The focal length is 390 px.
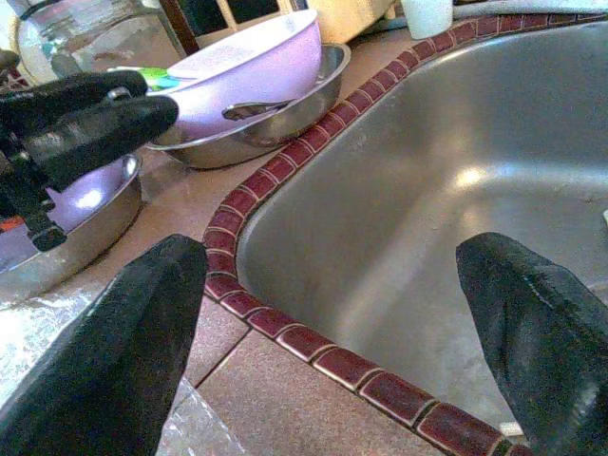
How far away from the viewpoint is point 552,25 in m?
0.293

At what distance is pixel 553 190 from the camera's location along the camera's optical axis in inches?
13.44

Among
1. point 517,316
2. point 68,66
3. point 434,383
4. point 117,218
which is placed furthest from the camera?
point 68,66

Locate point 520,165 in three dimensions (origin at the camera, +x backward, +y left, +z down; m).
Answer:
(-0.357, -0.206, -0.055)

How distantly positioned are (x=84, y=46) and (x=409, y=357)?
1.365ft

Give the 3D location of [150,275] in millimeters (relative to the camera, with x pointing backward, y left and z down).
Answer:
(-72, 29, 10)

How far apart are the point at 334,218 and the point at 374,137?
77mm

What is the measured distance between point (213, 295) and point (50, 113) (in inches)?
4.82

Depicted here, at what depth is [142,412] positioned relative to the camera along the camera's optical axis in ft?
0.213

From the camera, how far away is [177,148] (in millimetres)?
259

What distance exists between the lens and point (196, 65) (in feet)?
1.105

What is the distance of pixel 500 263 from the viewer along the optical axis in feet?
0.260

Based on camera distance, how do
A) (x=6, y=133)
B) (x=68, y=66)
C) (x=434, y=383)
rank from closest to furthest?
1. (x=6, y=133)
2. (x=434, y=383)
3. (x=68, y=66)

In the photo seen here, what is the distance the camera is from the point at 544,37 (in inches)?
11.48

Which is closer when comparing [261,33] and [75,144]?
[75,144]

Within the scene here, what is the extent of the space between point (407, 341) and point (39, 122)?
27.6 cm

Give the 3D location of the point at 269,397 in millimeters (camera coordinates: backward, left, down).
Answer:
(-122, 11, 56)

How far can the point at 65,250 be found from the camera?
211mm

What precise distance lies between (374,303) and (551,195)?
190mm

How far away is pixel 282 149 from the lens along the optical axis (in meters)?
0.272

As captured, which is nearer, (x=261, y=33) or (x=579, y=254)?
(x=579, y=254)

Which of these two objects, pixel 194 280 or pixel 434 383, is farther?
pixel 434 383

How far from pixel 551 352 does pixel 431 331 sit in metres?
0.243
